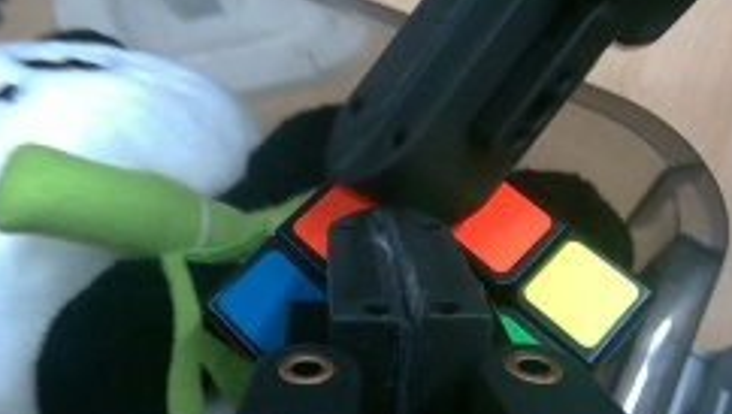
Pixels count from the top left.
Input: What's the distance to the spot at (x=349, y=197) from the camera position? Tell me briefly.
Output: Approximately 98 mm.
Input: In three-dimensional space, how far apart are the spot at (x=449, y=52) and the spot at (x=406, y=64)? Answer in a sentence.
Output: It's about 9 mm.
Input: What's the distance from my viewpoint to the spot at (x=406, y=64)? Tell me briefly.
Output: Depth: 96 mm.
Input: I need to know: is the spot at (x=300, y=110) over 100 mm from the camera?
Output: yep
